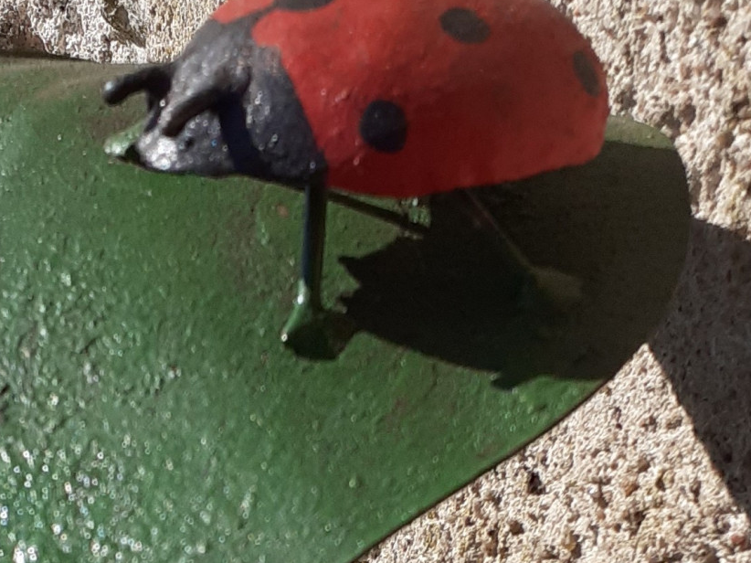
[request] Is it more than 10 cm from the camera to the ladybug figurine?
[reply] yes
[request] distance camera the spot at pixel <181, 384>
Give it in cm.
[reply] 25.0 cm
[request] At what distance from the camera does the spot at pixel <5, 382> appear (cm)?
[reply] 25.3 cm
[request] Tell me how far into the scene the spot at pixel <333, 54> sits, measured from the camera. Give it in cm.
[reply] 23.7 cm
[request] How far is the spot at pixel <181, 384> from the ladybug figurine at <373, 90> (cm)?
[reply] 4.5 cm
